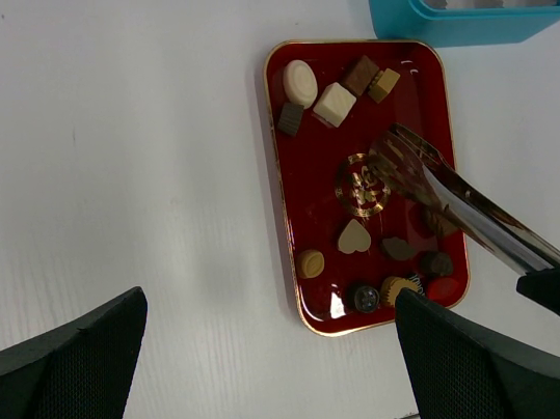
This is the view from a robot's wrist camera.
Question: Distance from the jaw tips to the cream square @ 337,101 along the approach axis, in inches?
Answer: 8.9 in

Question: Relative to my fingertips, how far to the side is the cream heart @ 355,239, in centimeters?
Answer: right by 6.8 cm

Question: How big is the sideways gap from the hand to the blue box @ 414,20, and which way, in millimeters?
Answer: right by 115 mm

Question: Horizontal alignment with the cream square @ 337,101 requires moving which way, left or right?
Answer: right

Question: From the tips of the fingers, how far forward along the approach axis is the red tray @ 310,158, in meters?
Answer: 0.199 m

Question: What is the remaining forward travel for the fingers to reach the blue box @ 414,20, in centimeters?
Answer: 27.1 cm

